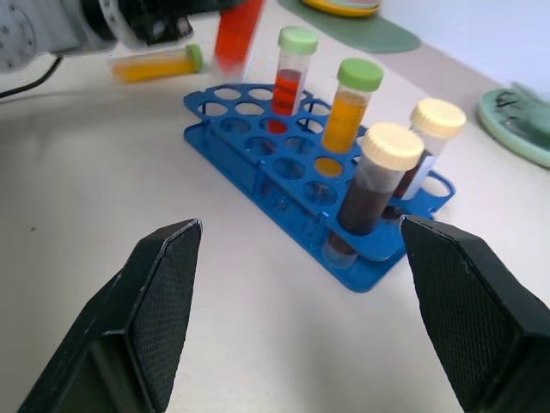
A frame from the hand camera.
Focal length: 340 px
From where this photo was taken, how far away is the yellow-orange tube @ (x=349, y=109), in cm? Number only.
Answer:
28.5
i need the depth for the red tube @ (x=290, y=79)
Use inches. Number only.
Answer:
12.6
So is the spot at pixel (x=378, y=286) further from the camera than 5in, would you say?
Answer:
yes
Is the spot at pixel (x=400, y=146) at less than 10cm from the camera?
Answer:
no
